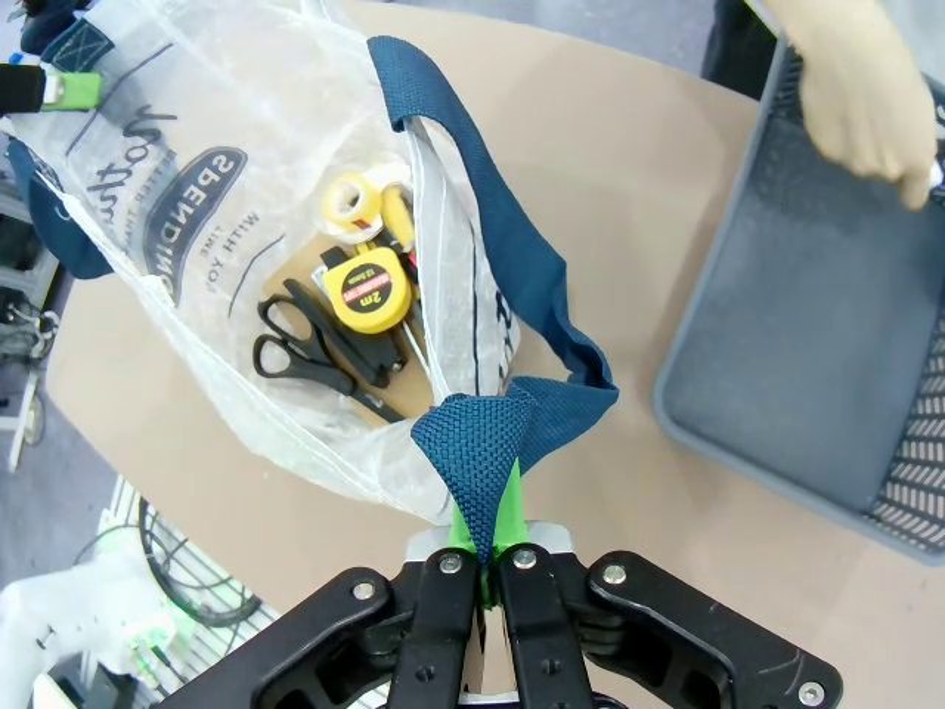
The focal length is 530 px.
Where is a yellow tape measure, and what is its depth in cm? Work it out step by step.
Location: (369, 288)
Edge pixels: (366, 250), (369, 333)
Size in the image = sqrt((369 - 366)^2 + (333 - 250)^2) = 83 px
Real size ≈ 6.2 cm
Distance = focal length * real size / size in the image = 530 * 6.2 / 83 = 39.6 cm
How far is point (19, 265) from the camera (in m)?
1.908
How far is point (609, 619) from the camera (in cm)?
9.2
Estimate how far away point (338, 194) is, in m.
0.402
